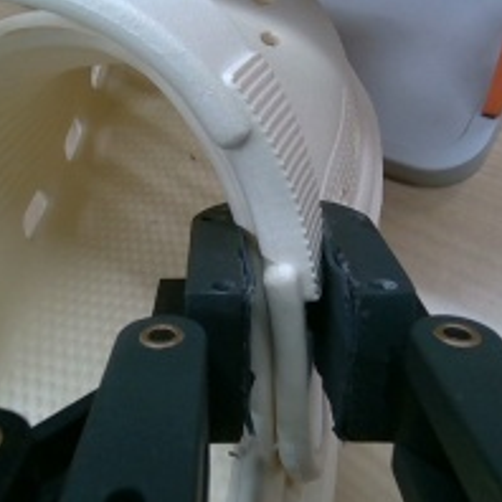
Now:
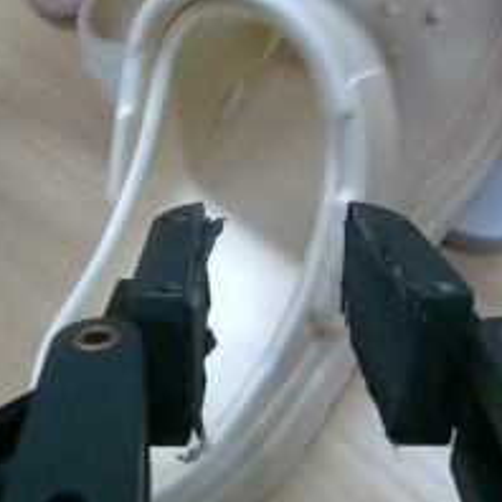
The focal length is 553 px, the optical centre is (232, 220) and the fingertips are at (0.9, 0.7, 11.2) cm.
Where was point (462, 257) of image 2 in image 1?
[417, 190]
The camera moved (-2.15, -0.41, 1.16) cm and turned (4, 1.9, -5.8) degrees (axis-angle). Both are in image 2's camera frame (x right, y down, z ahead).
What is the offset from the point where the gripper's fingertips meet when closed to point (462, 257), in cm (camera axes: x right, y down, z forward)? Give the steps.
Match in image 1: (417, 190)
Lens distortion: small
Without the rotation = (417, 190) rotated by (-4, -1.9, 5.8) degrees = (397, 246)
Parallax in x = 397 - 462 = -65 px
Pixels from centre = 397 - 232 = 165 px
Depth = (focal length * move right - pixels from centre * move ahead) / parallax = (553 * (-2.15) - 165 * 1.16) / (-65) = (-1188.95 - 191.4) / (-65) = -1380.35 / (-65) = 21.2 cm
Right of the camera = (x - centre x) * depth / focal length = (462 - 232) * 21.2 / 553 = 8.8 cm
Down from the camera = (y - centre y) * depth / focal length = (257 - 220) * 21.2 / 553 = 1.4 cm
From the fingertips = (right, down, depth) - fingertips = (8.8, 1.4, 21.2) - (0.9, 0.7, 11.2) = (7.9, 0.7, 10.0) cm
Between the fingers? no
